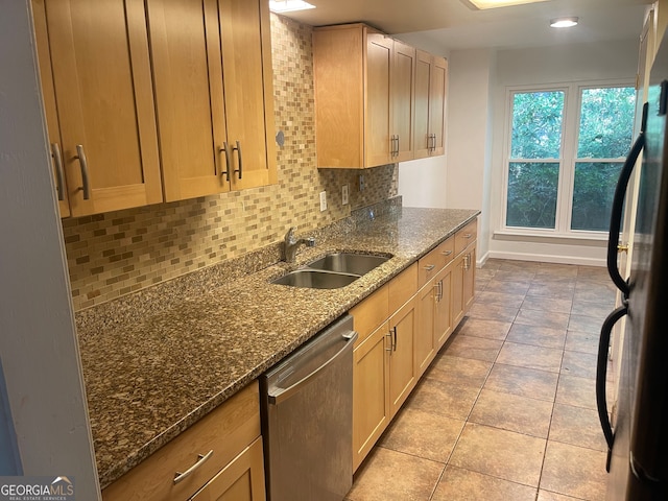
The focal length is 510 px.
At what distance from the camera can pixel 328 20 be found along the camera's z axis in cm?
270

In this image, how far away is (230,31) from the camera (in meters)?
1.72

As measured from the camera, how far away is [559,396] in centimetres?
303

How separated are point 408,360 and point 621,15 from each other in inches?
126

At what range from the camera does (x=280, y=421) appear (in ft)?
5.09

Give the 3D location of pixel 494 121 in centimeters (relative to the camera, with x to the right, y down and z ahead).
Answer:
(185, -148, 586)

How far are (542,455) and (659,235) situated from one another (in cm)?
214

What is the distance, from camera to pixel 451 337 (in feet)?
12.8

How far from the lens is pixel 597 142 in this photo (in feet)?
18.2

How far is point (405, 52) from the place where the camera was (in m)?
3.22

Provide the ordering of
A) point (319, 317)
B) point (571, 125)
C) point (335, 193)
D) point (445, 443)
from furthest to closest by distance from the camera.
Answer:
point (571, 125), point (335, 193), point (445, 443), point (319, 317)

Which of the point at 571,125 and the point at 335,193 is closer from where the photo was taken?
the point at 335,193

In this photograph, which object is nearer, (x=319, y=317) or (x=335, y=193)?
(x=319, y=317)

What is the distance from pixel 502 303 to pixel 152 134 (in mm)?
3892

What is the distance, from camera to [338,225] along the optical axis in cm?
325

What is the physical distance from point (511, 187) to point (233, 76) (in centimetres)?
496

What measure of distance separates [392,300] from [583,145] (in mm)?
4283

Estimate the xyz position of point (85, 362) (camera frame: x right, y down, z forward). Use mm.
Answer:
(-718, 324, 1468)

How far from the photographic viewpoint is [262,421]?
1.50 m

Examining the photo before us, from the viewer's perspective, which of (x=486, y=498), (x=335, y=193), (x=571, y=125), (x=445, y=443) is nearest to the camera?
(x=486, y=498)

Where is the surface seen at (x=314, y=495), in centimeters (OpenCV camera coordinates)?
(-7, 87, 181)

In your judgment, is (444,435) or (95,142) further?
(444,435)

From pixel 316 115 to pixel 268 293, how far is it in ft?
4.17
